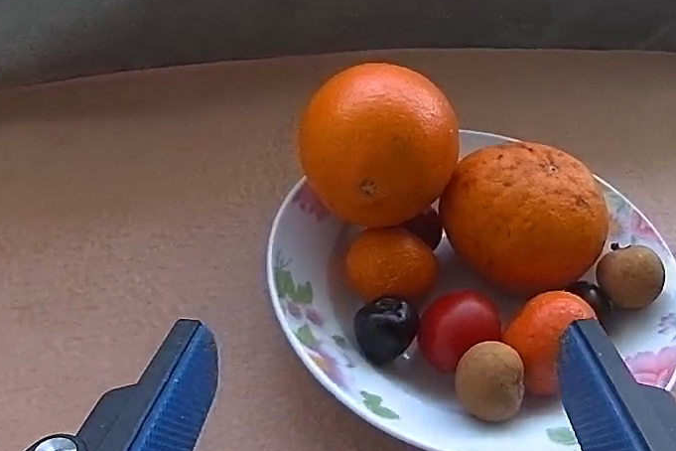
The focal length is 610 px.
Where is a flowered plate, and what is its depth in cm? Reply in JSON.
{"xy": [407, 399], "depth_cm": 20.2}
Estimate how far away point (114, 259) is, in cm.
25.1
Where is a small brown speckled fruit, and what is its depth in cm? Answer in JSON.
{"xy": [489, 380], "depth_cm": 19.7}
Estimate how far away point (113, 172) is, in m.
0.290
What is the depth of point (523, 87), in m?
0.397
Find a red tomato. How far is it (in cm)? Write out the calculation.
Position in the image: (462, 318)
Opposite edges: (422, 352), (491, 301)
Apparent size = √((491 − 422)² + (352 − 301)²) = 86 px
Actual size ≈ 3.2 cm
Depth = focal length × actual size / apparent size = 610 × 3.2 / 86 = 22.7 cm
